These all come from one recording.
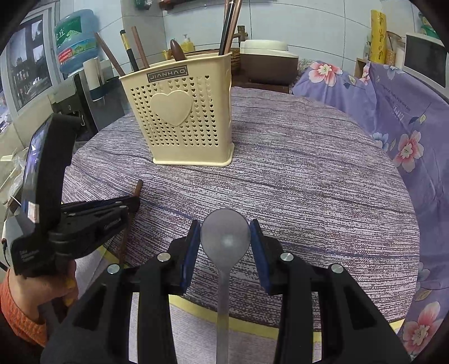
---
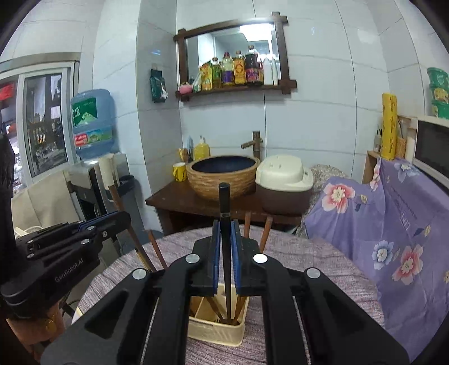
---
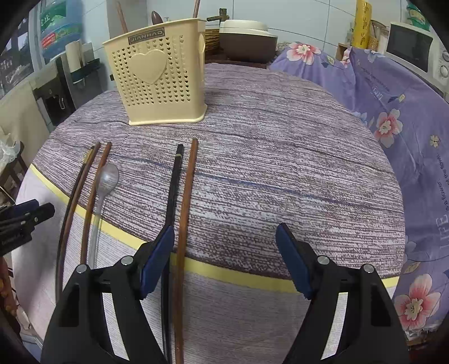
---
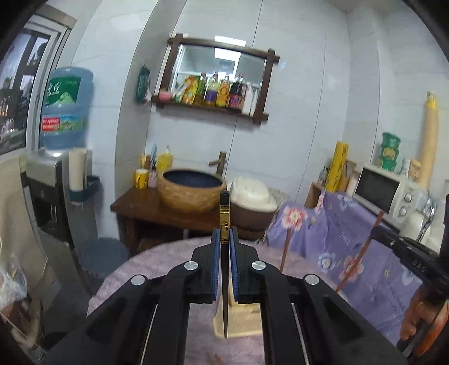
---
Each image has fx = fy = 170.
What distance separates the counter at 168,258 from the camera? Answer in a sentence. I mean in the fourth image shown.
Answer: Seen from the camera, the counter at 168,258 lies at a depth of 51.6 centimetres.
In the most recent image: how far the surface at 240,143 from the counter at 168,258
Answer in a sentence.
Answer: The distance from the surface at 240,143 to the counter at 168,258 is 87.3 centimetres.
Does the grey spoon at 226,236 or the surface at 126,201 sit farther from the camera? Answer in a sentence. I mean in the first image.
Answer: Of the pair the grey spoon at 226,236 and the surface at 126,201, the one farther out is the surface at 126,201.
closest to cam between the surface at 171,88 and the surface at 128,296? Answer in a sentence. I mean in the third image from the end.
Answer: The surface at 171,88 and the surface at 128,296 differ in depth, and the closer of them is the surface at 128,296.
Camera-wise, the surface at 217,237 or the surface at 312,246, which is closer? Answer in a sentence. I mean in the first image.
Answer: Out of the surface at 217,237 and the surface at 312,246, closest to the camera is the surface at 217,237.
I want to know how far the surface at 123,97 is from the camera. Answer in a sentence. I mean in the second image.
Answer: The distance from the camera to the surface at 123,97 is 76.7 centimetres.
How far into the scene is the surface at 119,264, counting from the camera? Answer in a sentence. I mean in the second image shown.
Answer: The camera is separated from the surface at 119,264 by 43.1 centimetres.
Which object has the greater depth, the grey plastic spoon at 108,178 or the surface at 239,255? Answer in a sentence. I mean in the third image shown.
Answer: Comparing the surface at 239,255 and the grey plastic spoon at 108,178, the more distant object is the grey plastic spoon at 108,178.
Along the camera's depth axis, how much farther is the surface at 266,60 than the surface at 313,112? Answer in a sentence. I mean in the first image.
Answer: The depth gap between the surface at 313,112 and the farther surface at 266,60 is 13.0 centimetres.
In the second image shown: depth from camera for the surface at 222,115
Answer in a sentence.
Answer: The distance between the lens and the surface at 222,115 is 105.7 centimetres.
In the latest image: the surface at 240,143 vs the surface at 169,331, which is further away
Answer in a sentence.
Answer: In terms of distance to the camera, between the surface at 240,143 and the surface at 169,331 the larger belongs to the surface at 240,143.
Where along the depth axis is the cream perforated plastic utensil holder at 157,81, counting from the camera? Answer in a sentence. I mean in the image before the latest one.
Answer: The camera is separated from the cream perforated plastic utensil holder at 157,81 by 19.4 centimetres.
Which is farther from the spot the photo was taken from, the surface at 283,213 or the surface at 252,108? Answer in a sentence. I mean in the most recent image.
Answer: Of the two, the surface at 283,213 and the surface at 252,108, the farther is the surface at 252,108.
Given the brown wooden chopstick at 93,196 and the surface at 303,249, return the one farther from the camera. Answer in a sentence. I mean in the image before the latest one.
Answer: Between the brown wooden chopstick at 93,196 and the surface at 303,249, the one lying at greater depth is the brown wooden chopstick at 93,196.
